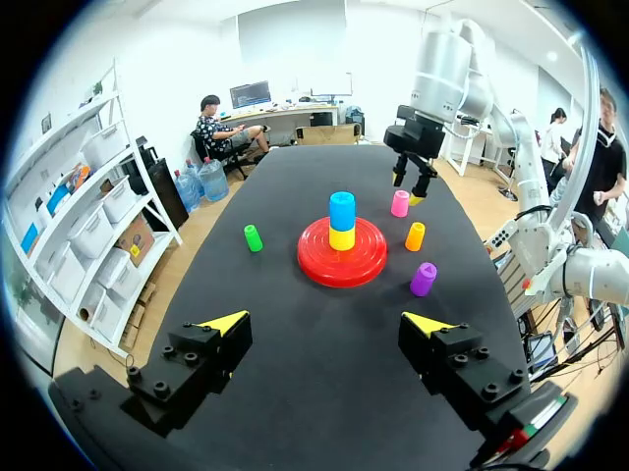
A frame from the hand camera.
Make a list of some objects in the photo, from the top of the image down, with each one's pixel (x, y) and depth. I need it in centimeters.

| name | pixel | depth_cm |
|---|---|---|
| computer monitor | [258, 92] | 173.0 |
| large plastic water bottle | [191, 171] | 168.2 |
| large plastic water bottle | [211, 175] | 165.9 |
| large plastic water bottle | [186, 187] | 160.0 |
| pink cup | [400, 202] | 45.0 |
| orange cup | [416, 235] | 37.0 |
| green cup | [253, 237] | 39.4 |
| yellow cup | [339, 240] | 35.9 |
| red round plate | [324, 265] | 35.3 |

